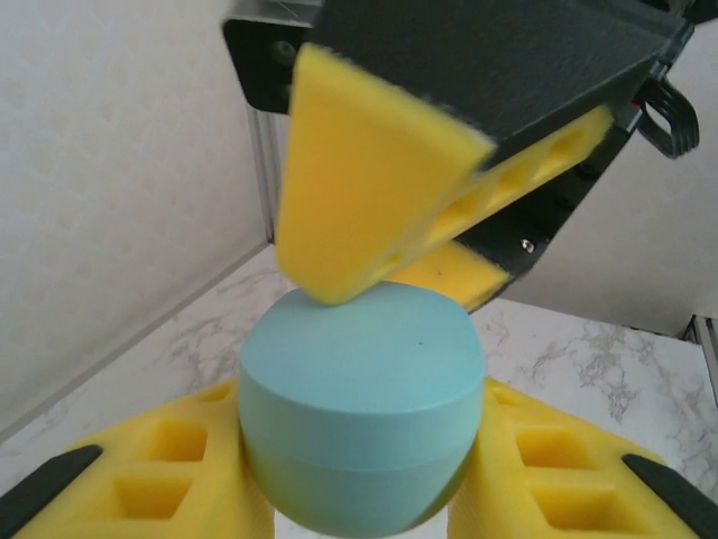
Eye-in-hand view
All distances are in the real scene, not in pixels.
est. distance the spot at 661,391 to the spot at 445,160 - 592 mm
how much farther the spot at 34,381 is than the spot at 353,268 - 458 mm
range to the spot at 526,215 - 147 mm
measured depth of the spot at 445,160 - 61 mm
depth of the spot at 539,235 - 147 mm
